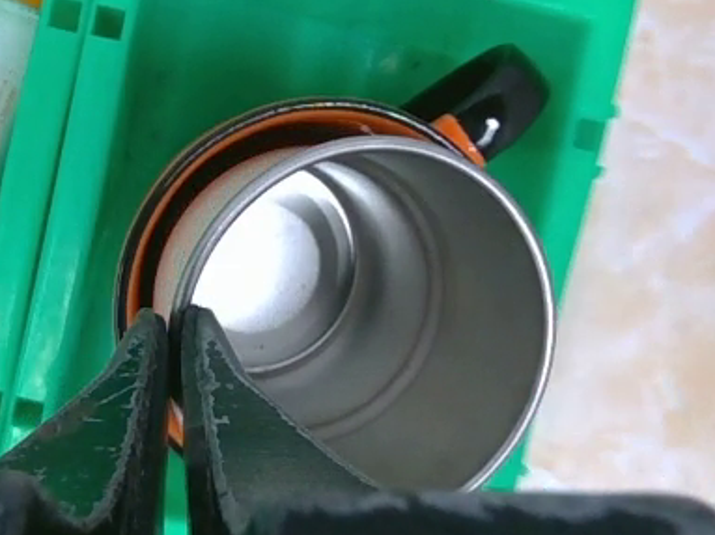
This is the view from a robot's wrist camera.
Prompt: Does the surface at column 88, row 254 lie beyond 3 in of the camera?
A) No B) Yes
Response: B

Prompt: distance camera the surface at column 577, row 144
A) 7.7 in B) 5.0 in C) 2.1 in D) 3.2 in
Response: A

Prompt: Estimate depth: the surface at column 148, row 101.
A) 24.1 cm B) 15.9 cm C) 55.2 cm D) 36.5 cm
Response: A

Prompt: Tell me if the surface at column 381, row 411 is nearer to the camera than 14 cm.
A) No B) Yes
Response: A

